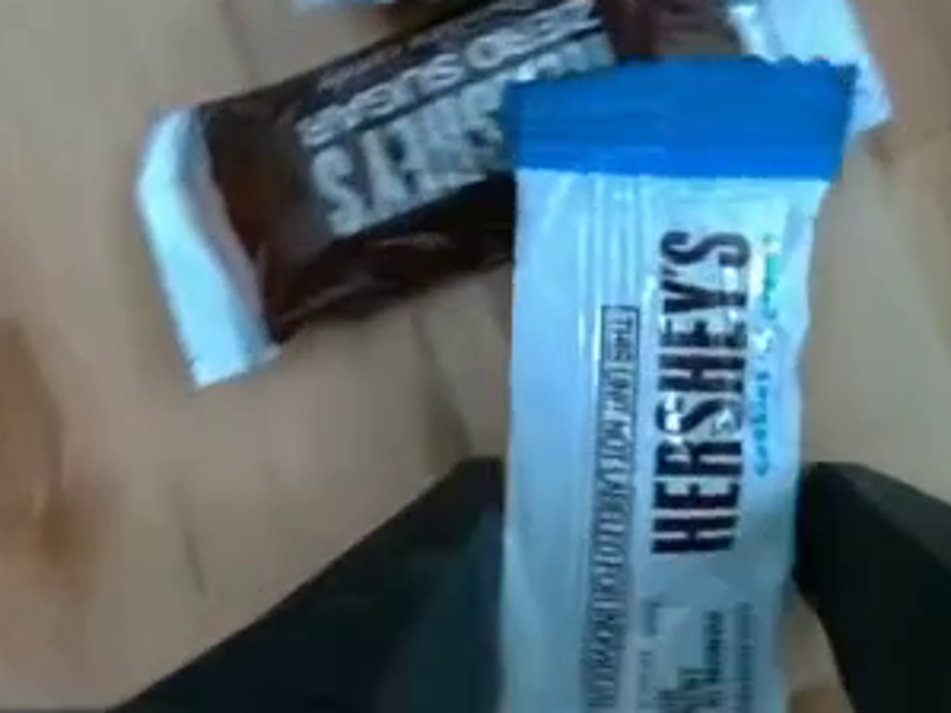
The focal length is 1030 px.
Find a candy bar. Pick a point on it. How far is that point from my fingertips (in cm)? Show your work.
Where the fingertips would meet: at (680, 500), depth ≈ 10.9 cm
Candy bar: at (644, 514), depth ≈ 8.8 cm
Forward = object depth − fingertip depth = 8.8 − 10.9 = -2.1 cm
Right of the fingertips ≈ -0.5 cm
Down from the fingertips ≈ -0.2 cm
Distance = √(forward² + right² + down²) = √((-2.1)² + (-0.5)² + (-0.2)²) = 2.2 cm
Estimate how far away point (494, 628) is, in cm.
9.1
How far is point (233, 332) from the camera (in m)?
0.102
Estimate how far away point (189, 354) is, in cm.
10.4
